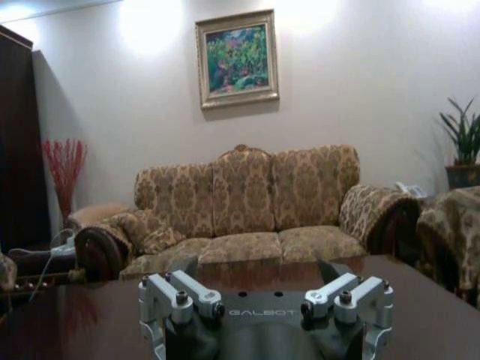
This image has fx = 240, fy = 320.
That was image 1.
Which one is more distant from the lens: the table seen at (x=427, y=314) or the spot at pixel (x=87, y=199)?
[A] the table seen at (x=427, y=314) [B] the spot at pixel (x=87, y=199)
B
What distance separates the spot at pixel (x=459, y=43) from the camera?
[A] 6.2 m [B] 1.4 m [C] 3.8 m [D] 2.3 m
D
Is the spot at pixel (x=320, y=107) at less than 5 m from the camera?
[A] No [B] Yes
B
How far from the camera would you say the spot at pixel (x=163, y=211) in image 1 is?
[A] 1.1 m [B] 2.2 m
B
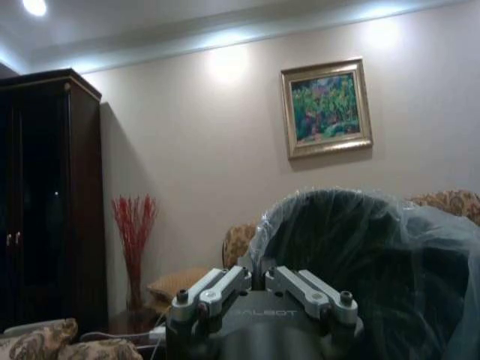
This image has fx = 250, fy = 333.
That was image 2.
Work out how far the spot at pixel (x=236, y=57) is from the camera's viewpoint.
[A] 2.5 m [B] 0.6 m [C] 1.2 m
A
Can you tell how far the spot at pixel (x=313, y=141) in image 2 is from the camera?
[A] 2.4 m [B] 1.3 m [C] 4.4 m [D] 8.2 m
A
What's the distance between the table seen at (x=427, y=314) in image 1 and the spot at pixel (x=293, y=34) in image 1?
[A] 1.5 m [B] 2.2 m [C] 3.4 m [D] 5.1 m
B
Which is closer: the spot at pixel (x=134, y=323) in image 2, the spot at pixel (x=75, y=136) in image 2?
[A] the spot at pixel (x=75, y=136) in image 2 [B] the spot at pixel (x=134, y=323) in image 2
B
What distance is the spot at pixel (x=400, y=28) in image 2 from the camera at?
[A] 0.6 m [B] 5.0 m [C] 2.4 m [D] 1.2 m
C
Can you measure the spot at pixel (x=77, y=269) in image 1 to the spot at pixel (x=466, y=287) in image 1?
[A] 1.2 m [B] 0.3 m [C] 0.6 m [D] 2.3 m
D
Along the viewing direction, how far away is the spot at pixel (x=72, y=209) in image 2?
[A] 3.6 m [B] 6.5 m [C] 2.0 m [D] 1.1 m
C
